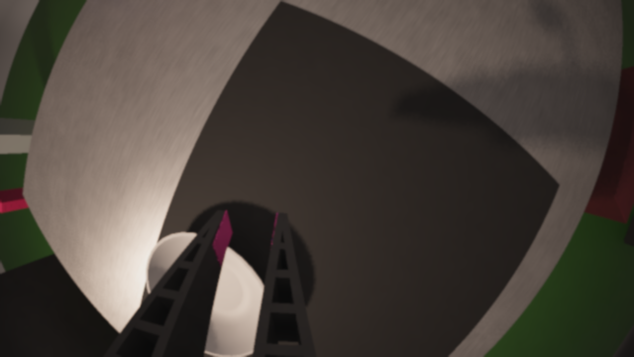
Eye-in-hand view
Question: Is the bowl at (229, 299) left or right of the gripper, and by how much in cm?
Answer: Left: 6.6 cm

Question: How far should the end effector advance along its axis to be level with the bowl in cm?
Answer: 4.5 cm

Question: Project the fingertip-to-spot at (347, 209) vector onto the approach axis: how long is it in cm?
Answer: 8.9 cm

